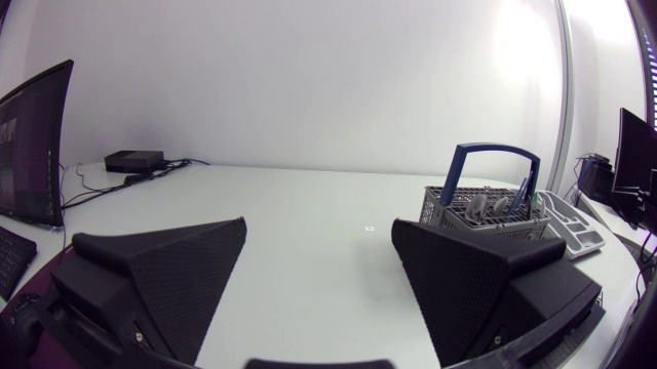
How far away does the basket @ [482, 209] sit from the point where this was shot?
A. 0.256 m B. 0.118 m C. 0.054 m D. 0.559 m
A.
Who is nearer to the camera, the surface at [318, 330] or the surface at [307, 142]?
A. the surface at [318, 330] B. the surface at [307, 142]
A.
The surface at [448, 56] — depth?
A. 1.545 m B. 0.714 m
B.
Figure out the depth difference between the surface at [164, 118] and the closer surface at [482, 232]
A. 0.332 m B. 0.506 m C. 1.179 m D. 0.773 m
B.
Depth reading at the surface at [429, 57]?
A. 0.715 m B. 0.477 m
A.
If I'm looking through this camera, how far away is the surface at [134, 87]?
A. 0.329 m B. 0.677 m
B.
